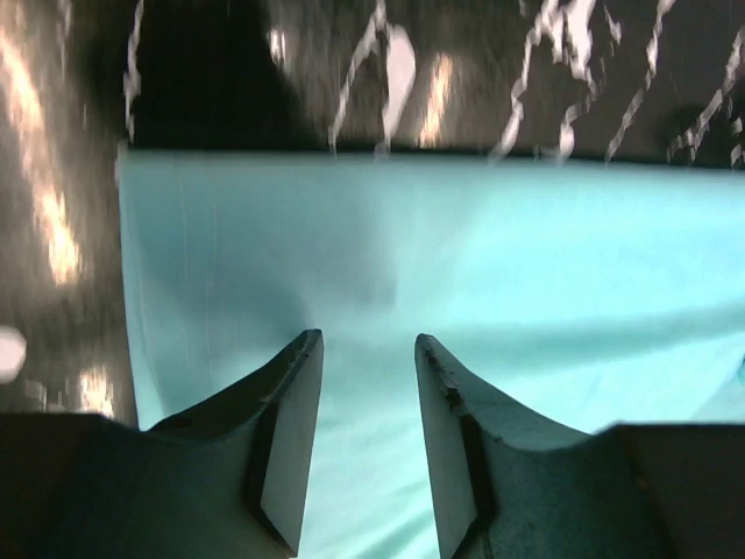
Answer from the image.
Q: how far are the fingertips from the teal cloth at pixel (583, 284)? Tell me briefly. About 0.111 metres.
